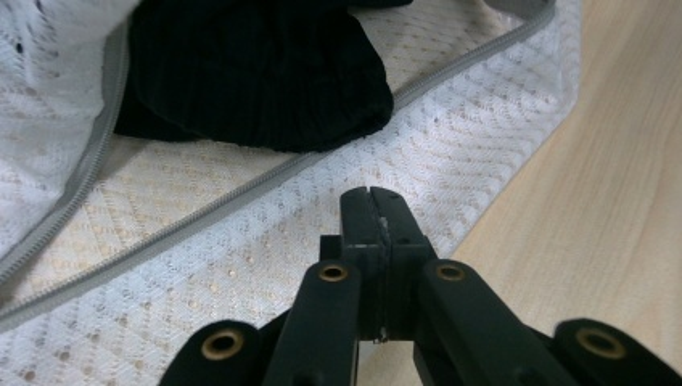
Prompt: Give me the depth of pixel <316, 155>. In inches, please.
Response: around 4.4in

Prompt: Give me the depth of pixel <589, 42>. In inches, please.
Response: around 6.1in

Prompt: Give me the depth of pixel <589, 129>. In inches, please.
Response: around 5.5in

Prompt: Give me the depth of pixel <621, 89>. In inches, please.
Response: around 5.8in

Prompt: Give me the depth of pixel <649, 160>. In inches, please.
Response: around 5.5in

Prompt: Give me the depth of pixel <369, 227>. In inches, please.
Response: around 3.1in

